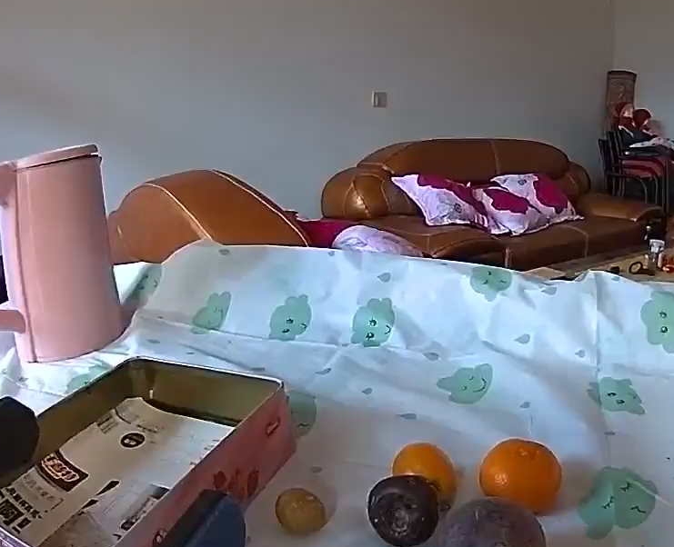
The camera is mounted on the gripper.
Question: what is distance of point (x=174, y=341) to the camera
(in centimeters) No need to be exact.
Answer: In camera coordinates, point (x=174, y=341) has a depth of 56cm.

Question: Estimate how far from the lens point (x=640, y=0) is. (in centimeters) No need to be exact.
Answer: Measured from the camera, point (x=640, y=0) is 395cm away.

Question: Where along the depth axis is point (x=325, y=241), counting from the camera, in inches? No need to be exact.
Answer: The camera sees point (x=325, y=241) at a depth of 69in.

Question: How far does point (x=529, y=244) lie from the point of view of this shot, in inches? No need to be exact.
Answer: Point (x=529, y=244) is at a depth of 105in.

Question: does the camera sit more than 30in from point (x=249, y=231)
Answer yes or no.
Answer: Yes

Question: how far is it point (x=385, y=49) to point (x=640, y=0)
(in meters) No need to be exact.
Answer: A straight line from point (x=385, y=49) to point (x=640, y=0) would be 2.67m long.

